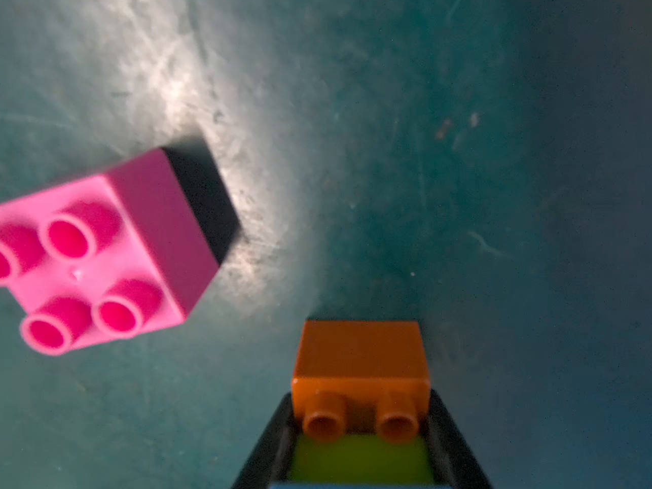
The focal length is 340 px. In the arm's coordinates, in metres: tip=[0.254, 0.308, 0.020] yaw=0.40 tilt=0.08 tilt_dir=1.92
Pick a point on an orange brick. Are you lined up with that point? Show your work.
Orange brick: at (359, 358)
Spot straight below the gripper: (366, 396)
Offset right in the image: about -0.004 m
Offset up in the image: about 0.028 m
Image right, in the arm's axes = (cos(yaw), sin(yaw)) = (cos(0.40), sin(0.40)) = (0.921, 0.389)
Image up, in the arm's axes = (-sin(yaw), cos(yaw)) = (-0.389, 0.921)
Move = offset right * image right + offset up * image up = -0.004 * (0.921, 0.389) + 0.028 * (-0.389, 0.921) = (-0.015, 0.024) m
Target = tip + move = (0.254, 0.308) + (-0.015, 0.024) = (0.239, 0.332) m
Length of the move = sqrt((-0.015)^2 + 0.024^2) = 0.028 m
Lined up (within 0.02 m)? 0.028 >= 0.02, so no
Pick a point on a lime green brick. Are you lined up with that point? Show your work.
Lime green brick: at (361, 458)
Spot straight below the gripper: (366, 396)
Offset right in the image: about -0.003 m
Offset up in the image: about 0.015 m, ignoring height (the point only appears below the landing spot because of the viewpoint)
Image right, in the arm's axes = (cos(yaw), sin(yaw)) = (cos(0.40), sin(0.40)) = (0.921, 0.389)
Image up, in the arm's axes = (-sin(yaw), cos(yaw)) = (-0.389, 0.921)
Move = offset right * image right + offset up * image up = -0.003 * (0.921, 0.389) + 0.015 * (-0.389, 0.921) = (-0.009, 0.013) m
Target = tip + move = (0.254, 0.308) + (-0.009, 0.013) = (0.245, 0.321) m
Length of the move = sqrt((-0.009)^2 + 0.013^2) = 0.016 m
Lined up (within 0.02 m)? 0.016 < 0.02, so yes
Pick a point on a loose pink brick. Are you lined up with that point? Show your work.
Loose pink brick: at (94, 253)
Spot straight below the gripper: (366, 396)
Offset right in the image: about -0.051 m
Offset up in the image: about 0.057 m
Image right, in the arm's axes = (cos(yaw), sin(yaw)) = (cos(0.40), sin(0.40)) = (0.921, 0.389)
Image up, in the arm's axes = (-sin(yaw), cos(yaw)) = (-0.389, 0.921)
Move = offset right * image right + offset up * image up = -0.051 * (0.921, 0.389) + 0.057 * (-0.389, 0.921) = (-0.069, 0.033) m
Target = tip + move = (0.254, 0.308) + (-0.069, 0.033) = (0.185, 0.341) m
Length of the move = sqrt((-0.069)^2 + 0.033^2) = 0.076 m
Lined up (within 0.02 m)? 0.076 >= 0.02, so no
